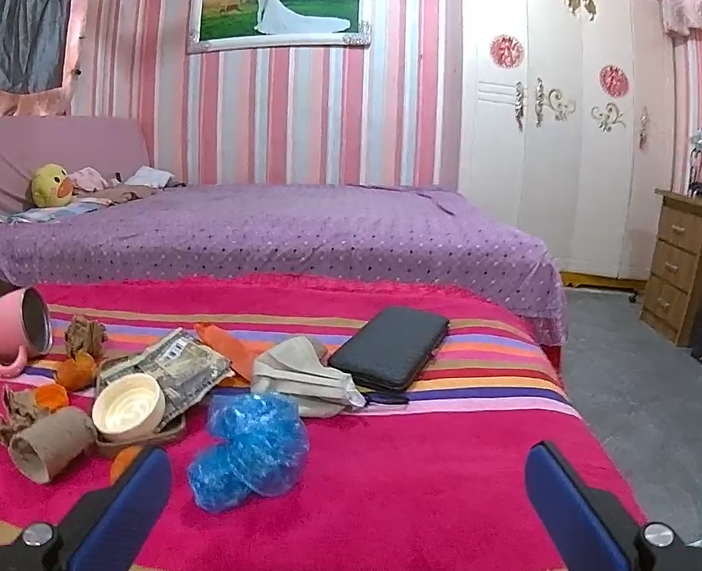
Operator: Is the spot at (x=221, y=63) nearer the camera than the beige cloth at pixel (x=307, y=377), or is it the reverse?
1: the spot at (x=221, y=63) 2: the beige cloth at pixel (x=307, y=377)
Robot: 2
Operator: Along the camera's optical axis, how much farther is the spot at (x=245, y=206) than the black wallet at pixel (x=391, y=349)?
1: 0.7 feet 2: 4.2 feet 3: 2.3 feet 4: 1.3 feet
Robot: 2
Operator: I'm checking: the spot at (x=99, y=311) further than 3 feet from the camera?
1: Yes 2: No
Robot: 2
Operator: The spot at (x=427, y=153) and the blue bag at pixel (x=251, y=454): which one is nearer to the camera?
1: the blue bag at pixel (x=251, y=454) 2: the spot at (x=427, y=153)
Robot: 1
Operator: i need the depth for the spot at (x=180, y=110)
1: 4.3 feet 2: 9.4 feet
Robot: 2
Operator: How much distance separates the camera from the spot at (x=309, y=71)?
1: 4.8 feet 2: 9.1 feet
Robot: 2
Operator: Range to the spot at (x=148, y=5)?
1: 8.4 feet 2: 5.0 feet 3: 14.3 feet 4: 24.4 feet
Robot: 1
